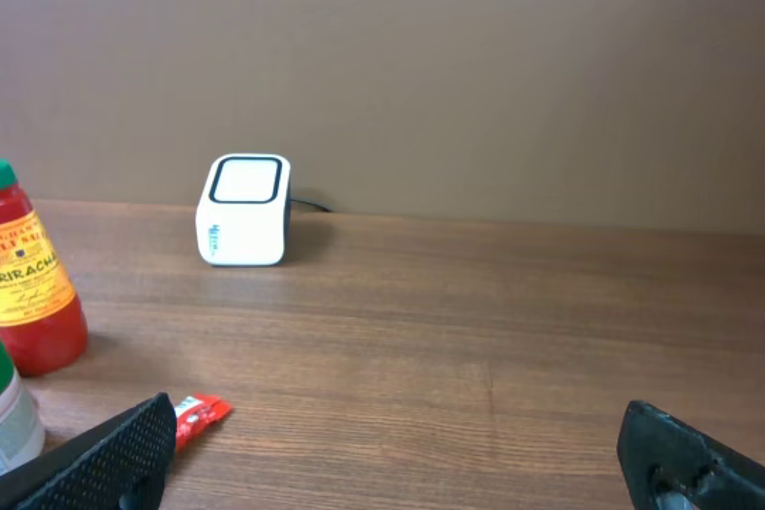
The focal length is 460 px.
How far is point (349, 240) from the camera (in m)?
0.56
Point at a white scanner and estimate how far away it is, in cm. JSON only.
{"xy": [242, 207], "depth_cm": 47.6}
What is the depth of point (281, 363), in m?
0.36
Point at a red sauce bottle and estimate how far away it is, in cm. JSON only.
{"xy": [23, 296], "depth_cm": 31.0}
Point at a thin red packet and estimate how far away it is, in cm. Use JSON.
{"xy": [201, 410], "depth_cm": 30.5}
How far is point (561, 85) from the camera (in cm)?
54.9
